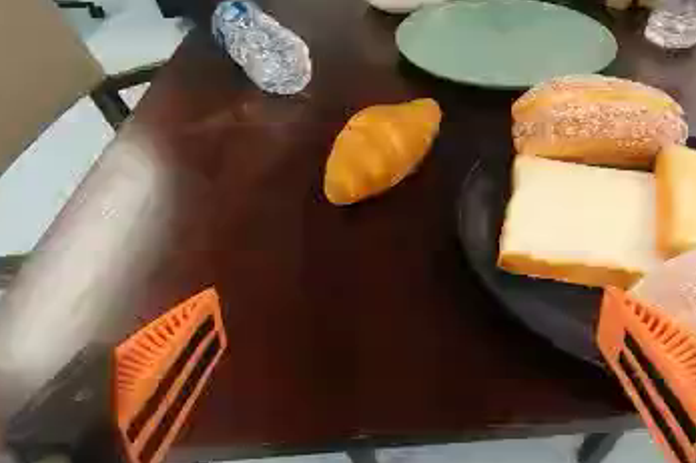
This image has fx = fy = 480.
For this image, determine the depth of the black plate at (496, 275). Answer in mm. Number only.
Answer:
300
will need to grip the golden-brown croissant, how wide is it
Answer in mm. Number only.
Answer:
64
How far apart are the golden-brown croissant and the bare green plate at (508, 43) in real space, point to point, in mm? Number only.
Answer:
294
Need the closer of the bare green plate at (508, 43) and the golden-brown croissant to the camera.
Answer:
golden-brown croissant
